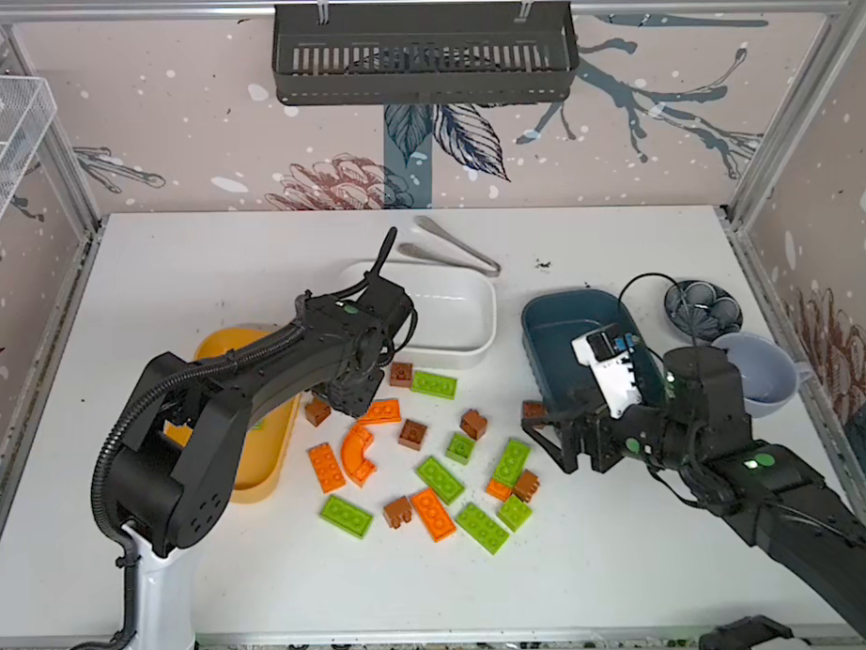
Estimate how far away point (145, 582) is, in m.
0.565
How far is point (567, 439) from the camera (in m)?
0.716
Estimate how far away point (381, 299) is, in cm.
79.4
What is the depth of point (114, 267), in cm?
118.6
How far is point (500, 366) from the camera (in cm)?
103.5
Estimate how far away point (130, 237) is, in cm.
124.2
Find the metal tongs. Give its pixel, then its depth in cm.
(443, 245), 121.4 cm
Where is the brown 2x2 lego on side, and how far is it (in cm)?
(471, 424), 95.1 cm
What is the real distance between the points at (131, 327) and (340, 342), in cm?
55.6
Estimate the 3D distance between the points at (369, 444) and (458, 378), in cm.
16.9
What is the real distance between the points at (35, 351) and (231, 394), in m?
0.746
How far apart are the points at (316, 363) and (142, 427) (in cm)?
17.6
